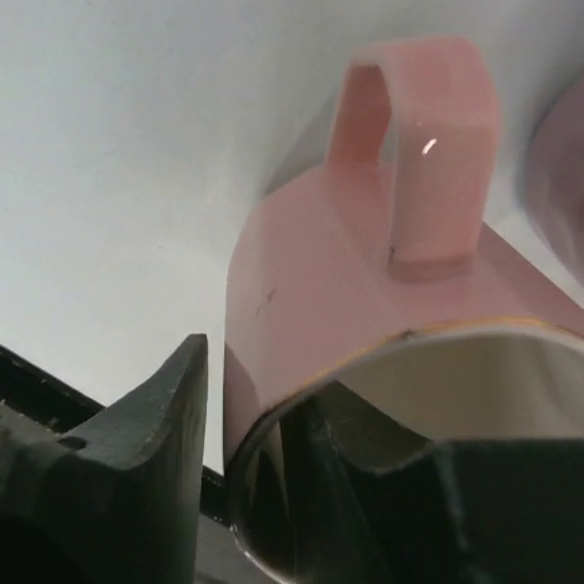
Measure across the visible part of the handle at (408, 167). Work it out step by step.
True size: about 3.7 cm
Edge pixels: (389, 262), (435, 37)
Apparent size = sqrt((435 - 389)^2 + (262 - 37)^2) = 230 px
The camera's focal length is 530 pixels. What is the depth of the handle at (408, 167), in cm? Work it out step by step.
Depth = focal length * true size / apparent size = 530 * 3.7 / 230 = 8.5 cm
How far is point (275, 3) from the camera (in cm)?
15.4
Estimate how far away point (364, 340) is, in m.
0.083
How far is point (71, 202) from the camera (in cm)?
18.7
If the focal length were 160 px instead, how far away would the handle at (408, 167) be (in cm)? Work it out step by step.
Depth = focal length * true size / apparent size = 160 * 3.7 / 230 = 2.6 cm
